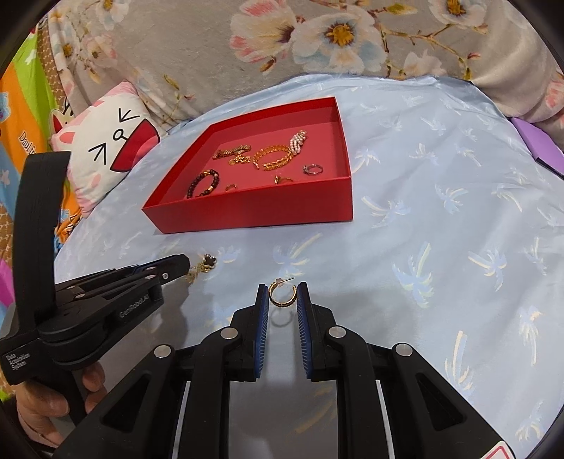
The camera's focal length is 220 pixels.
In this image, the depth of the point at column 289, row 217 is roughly 20.6 cm.
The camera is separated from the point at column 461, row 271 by 13.4 cm.
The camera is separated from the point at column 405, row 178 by 21.5 cm.
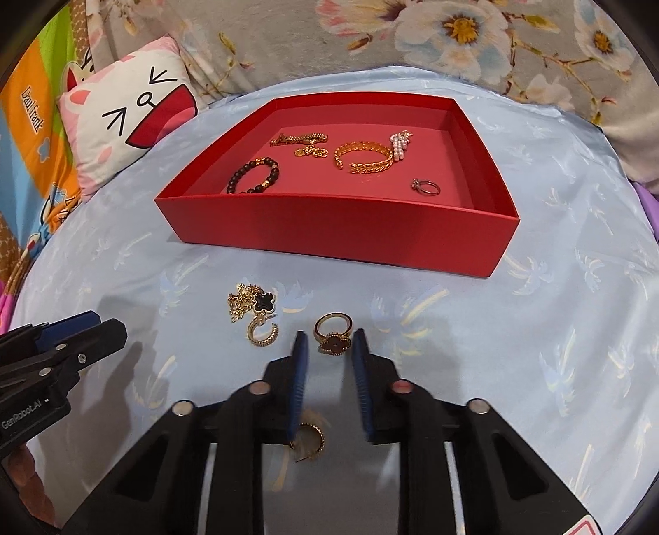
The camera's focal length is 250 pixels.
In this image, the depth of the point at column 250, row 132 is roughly 25.8 cm.
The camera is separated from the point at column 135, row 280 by 17.6 cm.
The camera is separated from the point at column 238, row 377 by 12.4 cm.
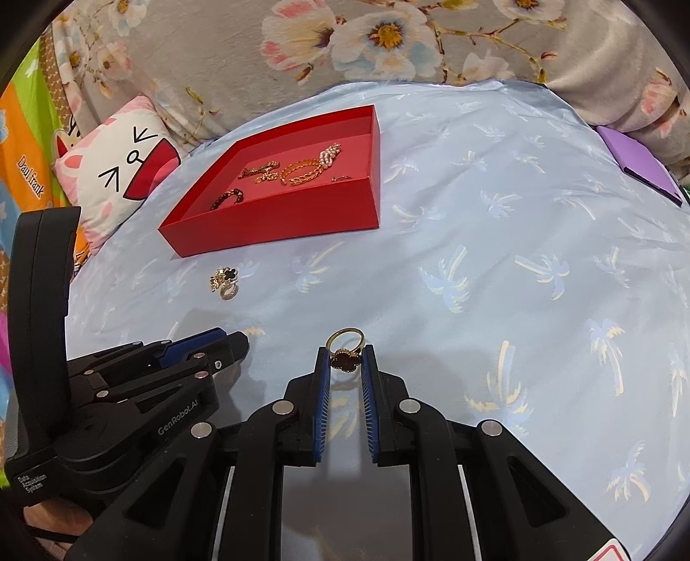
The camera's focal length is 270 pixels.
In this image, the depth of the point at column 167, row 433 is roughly 7.4 cm.
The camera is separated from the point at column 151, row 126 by 47.2 cm.
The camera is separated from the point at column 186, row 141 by 59.9 cm.
